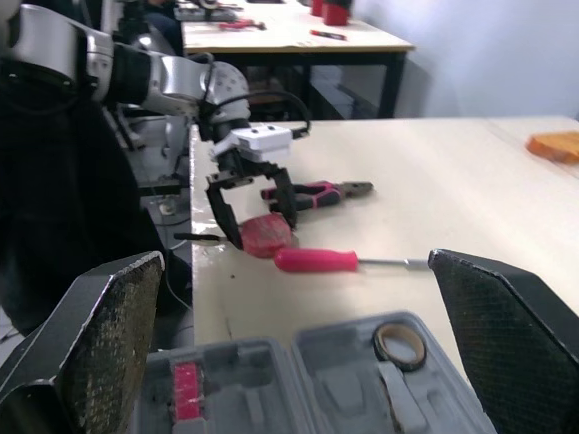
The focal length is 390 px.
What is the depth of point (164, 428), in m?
0.261
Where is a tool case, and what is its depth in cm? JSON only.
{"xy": [242, 409], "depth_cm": 27.5}
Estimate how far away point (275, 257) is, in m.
0.412
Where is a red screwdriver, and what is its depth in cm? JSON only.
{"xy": [302, 260], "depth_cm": 40.5}
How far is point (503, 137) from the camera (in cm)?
75.2
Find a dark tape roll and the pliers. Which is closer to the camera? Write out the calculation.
Dark tape roll: at (402, 332), depth ≈ 33.1 cm
Pliers: at (320, 194), depth ≈ 50.5 cm
Comparison: 33.1 < 50.5
Answer: dark tape roll
